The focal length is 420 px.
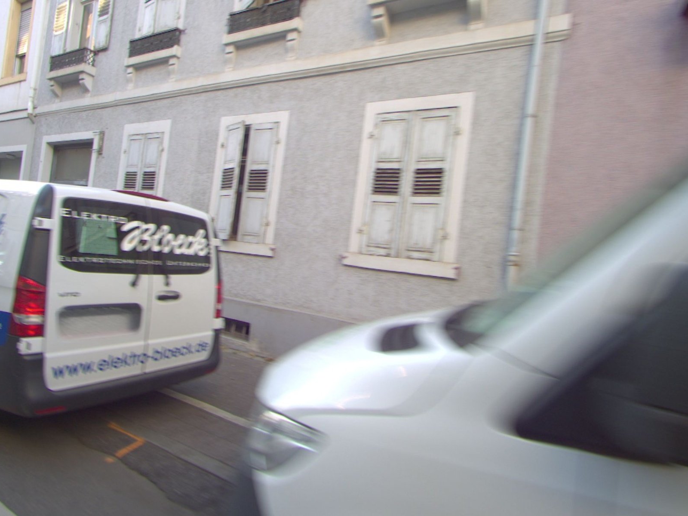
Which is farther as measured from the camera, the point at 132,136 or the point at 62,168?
the point at 62,168

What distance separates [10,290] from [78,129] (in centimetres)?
784

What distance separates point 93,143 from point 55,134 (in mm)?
1594

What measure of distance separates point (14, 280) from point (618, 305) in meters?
3.18

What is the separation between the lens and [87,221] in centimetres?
283

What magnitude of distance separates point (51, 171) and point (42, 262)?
873 cm

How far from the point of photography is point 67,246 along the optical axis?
2.79m

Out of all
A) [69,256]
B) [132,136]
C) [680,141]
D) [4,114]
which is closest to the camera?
[680,141]

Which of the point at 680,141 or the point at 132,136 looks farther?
the point at 132,136

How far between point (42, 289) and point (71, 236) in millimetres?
373

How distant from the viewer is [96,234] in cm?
286

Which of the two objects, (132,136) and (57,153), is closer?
(132,136)

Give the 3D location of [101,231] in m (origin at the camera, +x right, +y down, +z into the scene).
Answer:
(-1.78, -0.18, 3.00)

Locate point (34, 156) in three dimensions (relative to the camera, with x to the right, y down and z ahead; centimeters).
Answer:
(-729, -229, 962)

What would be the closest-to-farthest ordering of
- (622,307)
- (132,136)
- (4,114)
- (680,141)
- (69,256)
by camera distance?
(680,141)
(622,307)
(69,256)
(132,136)
(4,114)

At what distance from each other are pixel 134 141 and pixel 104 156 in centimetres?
94

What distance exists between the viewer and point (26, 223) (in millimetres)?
2652

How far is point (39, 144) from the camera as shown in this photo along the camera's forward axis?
954 centimetres

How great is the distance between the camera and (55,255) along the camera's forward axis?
8.83 feet

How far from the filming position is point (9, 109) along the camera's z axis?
410 inches

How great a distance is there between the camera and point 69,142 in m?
9.02

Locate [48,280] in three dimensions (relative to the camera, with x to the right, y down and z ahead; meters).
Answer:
(-1.93, 0.14, 2.65)

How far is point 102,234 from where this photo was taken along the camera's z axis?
2.92 m
